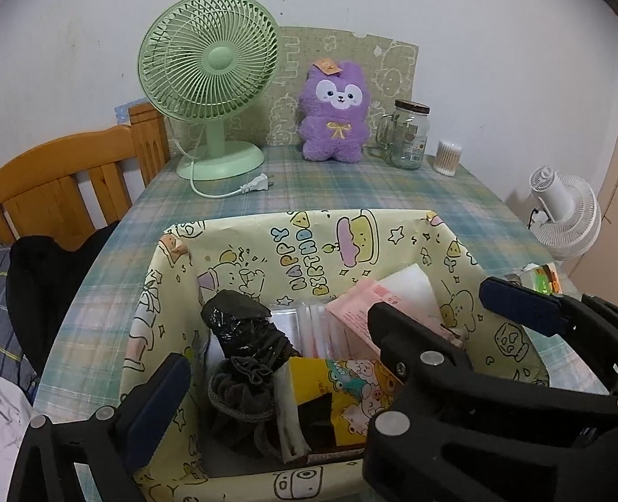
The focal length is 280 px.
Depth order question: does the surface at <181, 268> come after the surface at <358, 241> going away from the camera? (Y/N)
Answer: N
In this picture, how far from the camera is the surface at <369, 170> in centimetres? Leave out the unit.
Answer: 50.5
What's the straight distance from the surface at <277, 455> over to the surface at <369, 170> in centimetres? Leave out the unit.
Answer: 48.7
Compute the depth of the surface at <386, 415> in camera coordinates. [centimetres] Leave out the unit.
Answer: 5.2
